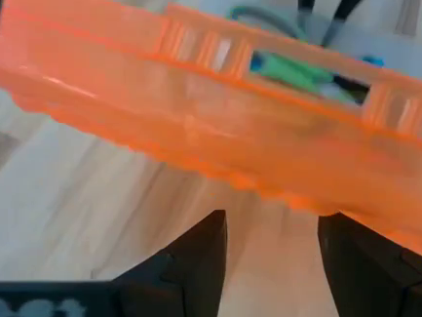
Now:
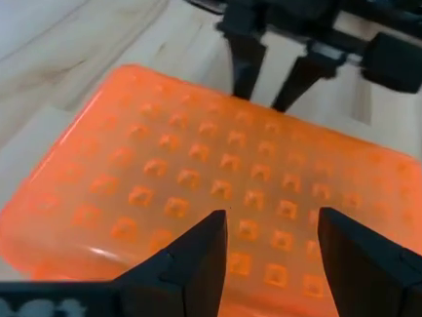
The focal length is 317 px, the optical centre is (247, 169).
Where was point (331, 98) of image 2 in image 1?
[378, 15]
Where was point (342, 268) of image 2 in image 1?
on the gripper
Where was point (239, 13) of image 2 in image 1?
out of view
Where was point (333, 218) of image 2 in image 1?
on the gripper
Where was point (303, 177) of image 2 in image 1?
moved
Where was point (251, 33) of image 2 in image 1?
moved
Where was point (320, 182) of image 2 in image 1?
moved
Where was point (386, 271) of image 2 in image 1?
on the gripper
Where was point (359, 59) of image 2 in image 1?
out of view
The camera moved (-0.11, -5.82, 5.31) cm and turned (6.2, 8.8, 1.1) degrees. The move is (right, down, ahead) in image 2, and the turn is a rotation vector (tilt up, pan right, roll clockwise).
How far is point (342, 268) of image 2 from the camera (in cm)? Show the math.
Same point in image 1: it moves with the camera, so can't triangulate
Depth by eye ≈ 8.6 cm
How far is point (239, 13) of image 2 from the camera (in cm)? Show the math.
Same point in image 1: out of view, so can't triangulate
Depth by eye ≈ 21.0 cm
